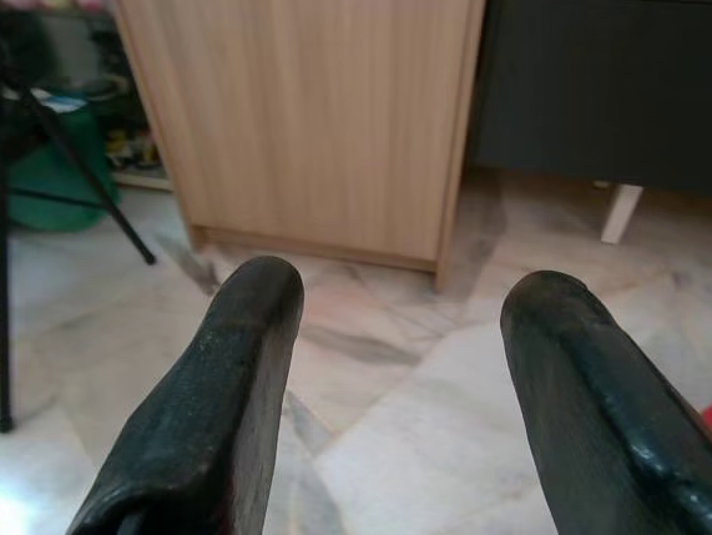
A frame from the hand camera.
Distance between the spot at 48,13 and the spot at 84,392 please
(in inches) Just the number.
33.4

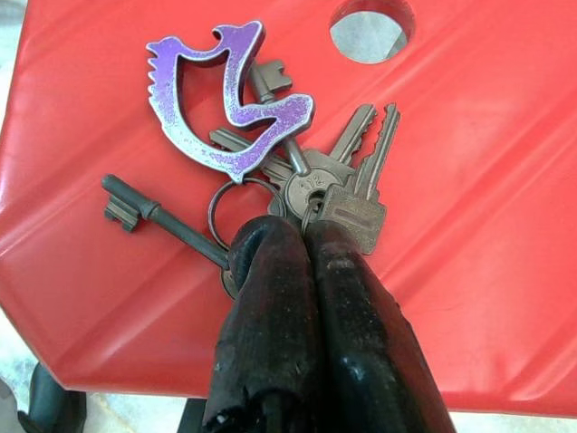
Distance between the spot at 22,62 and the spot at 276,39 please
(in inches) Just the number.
3.5

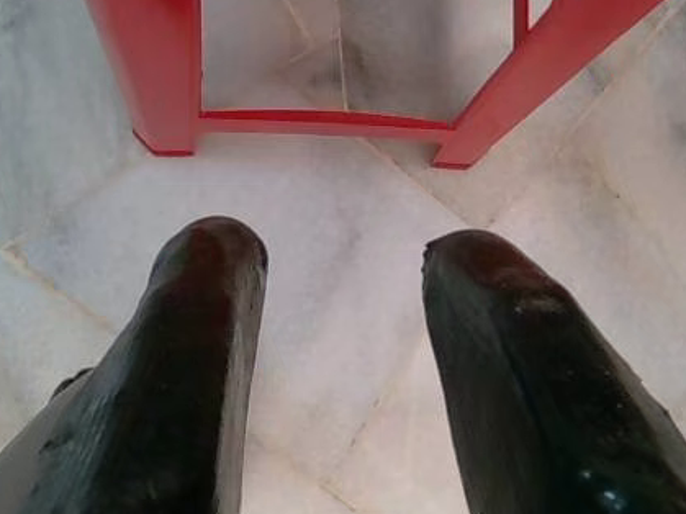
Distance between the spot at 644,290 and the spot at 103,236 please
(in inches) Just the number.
21.8

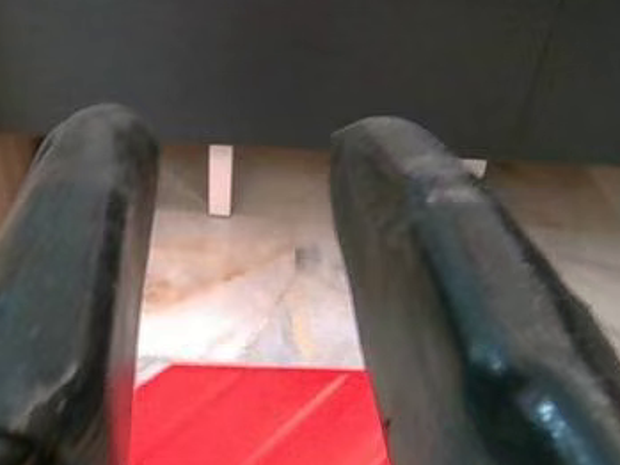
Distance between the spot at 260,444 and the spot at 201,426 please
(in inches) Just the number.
1.5

